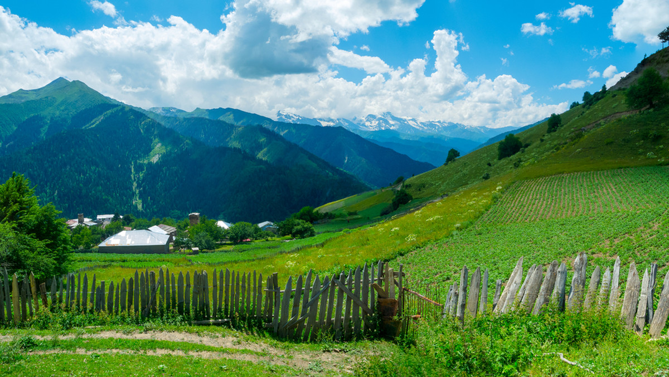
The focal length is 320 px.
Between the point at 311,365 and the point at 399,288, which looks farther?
the point at 399,288

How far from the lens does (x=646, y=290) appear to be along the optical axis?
6.93m

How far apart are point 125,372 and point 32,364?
205cm

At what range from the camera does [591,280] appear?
24.2 ft

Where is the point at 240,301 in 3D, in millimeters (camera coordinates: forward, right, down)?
(11891, -3442, 4137)

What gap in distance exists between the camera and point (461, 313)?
26.7ft

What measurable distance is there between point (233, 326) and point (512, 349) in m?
8.10

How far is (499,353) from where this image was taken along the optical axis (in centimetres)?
578

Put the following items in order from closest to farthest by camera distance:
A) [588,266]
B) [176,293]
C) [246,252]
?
[176,293] → [588,266] → [246,252]

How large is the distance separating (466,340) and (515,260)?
1147cm

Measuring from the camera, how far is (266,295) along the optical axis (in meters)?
10.1

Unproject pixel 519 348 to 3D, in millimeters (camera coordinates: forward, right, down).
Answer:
(5988, 3421, 2958)

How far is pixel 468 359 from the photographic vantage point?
5.98 metres

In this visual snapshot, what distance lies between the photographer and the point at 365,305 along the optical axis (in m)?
9.70

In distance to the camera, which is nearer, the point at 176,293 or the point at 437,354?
the point at 437,354

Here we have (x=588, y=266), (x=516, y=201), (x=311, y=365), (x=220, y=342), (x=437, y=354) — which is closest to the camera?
(x=437, y=354)

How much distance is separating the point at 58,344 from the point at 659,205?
1383 inches

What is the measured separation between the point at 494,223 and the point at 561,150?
52383 mm

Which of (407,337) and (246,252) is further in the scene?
(246,252)

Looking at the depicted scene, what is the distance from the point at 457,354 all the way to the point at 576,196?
1461 inches

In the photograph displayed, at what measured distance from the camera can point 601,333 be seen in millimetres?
6652

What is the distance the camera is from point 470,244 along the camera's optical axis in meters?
22.1

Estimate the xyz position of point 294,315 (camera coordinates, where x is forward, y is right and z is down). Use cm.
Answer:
(960, -120, 375)
